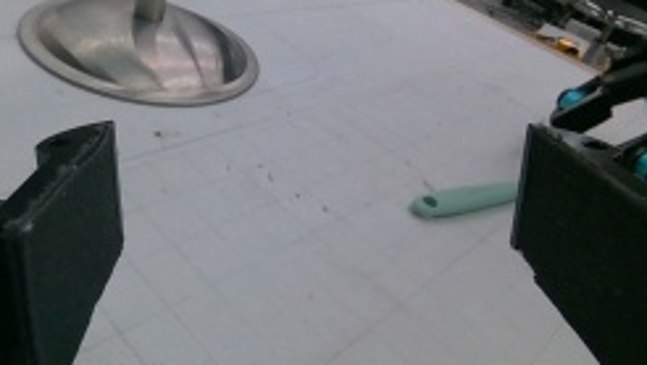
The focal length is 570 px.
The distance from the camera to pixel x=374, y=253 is 25.7 cm.
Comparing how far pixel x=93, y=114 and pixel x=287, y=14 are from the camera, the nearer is pixel x=93, y=114.
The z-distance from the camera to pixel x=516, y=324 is 25.1 cm.
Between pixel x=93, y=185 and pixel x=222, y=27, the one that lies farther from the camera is pixel x=222, y=27.
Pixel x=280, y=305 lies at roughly 21.5 cm from the camera.
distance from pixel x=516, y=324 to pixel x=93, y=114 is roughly 21.5 cm
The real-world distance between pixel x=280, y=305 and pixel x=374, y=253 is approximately 5.9 cm.
